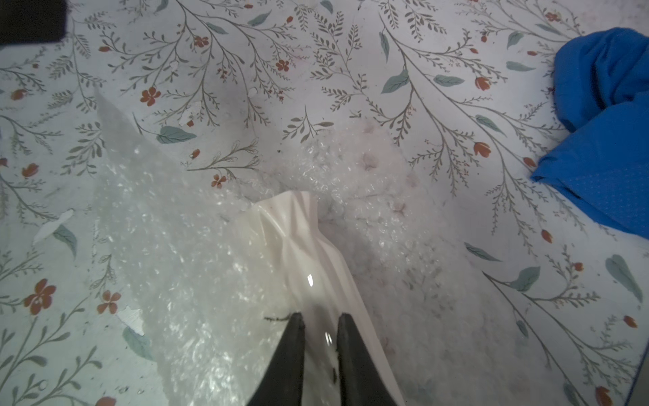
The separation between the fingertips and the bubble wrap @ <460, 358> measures 4.6 inches.
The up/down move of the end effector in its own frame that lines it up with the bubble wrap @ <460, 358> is 2.7 inches down.
